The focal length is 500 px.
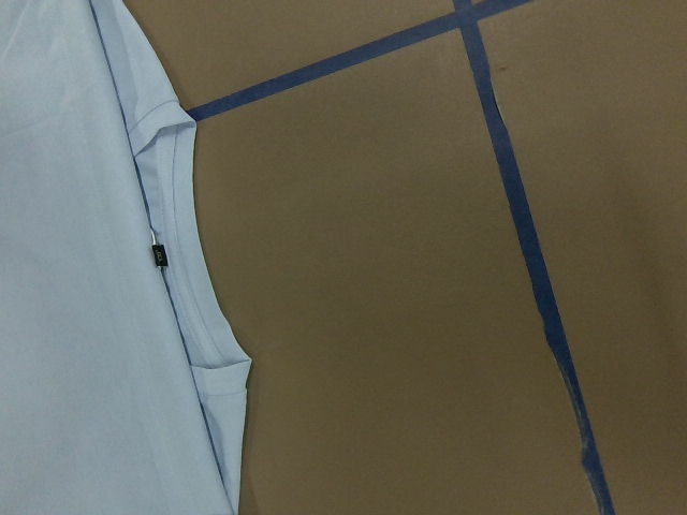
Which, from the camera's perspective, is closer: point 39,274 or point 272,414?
point 272,414

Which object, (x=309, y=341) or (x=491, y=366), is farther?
(x=309, y=341)

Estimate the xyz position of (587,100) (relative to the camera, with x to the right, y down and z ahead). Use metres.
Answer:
(0.132, -0.085, 0.270)

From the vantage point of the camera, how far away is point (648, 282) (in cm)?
25.7

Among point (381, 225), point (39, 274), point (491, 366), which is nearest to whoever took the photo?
point (491, 366)

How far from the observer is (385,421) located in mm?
286

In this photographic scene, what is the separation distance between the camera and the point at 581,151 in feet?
0.881

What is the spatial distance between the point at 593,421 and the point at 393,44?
0.241 meters

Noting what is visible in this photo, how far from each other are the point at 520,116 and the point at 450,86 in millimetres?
44

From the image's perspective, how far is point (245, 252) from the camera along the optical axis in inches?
12.36

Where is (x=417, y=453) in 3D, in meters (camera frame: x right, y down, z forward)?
(0.041, 0.112, 0.280)

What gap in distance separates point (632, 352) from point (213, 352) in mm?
238

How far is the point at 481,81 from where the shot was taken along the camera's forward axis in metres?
0.286

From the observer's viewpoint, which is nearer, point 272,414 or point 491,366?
point 491,366

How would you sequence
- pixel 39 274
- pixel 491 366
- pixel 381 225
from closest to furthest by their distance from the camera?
1. pixel 491 366
2. pixel 381 225
3. pixel 39 274

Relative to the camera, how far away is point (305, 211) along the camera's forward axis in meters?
0.306

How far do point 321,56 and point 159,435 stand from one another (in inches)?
10.29

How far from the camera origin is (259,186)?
0.315 meters

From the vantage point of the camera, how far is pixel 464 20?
292 millimetres

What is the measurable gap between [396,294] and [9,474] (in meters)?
0.299

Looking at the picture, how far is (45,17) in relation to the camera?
0.367 m

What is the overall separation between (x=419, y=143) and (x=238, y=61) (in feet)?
0.438

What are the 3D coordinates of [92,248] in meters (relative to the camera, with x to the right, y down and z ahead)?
(-0.171, -0.005, 0.337)
